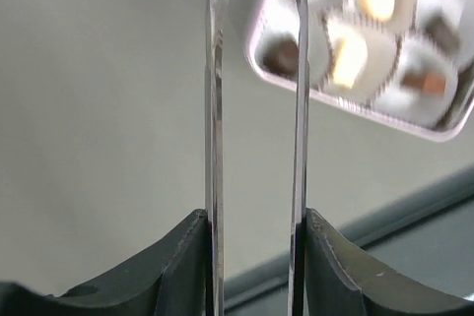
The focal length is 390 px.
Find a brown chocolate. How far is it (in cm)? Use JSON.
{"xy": [281, 56], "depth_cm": 30.7}
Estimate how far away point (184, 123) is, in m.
0.341
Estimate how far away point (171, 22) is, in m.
0.311
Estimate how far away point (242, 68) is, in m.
0.329
